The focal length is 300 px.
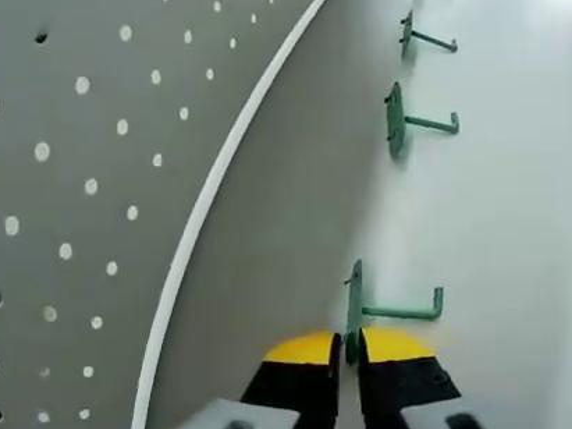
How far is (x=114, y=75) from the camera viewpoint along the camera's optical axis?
8.9 centimetres

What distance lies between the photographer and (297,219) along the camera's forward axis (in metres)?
0.149

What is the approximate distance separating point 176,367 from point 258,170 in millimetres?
120

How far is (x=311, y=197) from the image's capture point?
0.498 ft

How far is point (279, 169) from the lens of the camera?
0.533 ft

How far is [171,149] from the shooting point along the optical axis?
5.15 inches

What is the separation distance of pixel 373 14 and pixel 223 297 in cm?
23.8

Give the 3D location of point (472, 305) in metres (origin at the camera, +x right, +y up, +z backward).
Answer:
(0.083, -0.044, -0.111)

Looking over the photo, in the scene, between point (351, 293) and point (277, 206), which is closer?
point (351, 293)

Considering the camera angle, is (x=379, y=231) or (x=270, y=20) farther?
(x=270, y=20)

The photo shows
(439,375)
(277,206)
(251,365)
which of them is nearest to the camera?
(439,375)

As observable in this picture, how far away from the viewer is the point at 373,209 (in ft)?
0.461

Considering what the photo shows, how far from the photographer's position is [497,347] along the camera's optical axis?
0.327 ft

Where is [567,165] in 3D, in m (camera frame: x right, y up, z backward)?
(0.165, 0.027, -0.113)

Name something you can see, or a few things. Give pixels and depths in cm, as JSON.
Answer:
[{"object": "white desk", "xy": [549, 202], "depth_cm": 11.2}]

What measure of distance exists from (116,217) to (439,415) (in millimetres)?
128

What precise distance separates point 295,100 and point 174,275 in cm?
12.7

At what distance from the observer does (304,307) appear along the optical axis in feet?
0.438
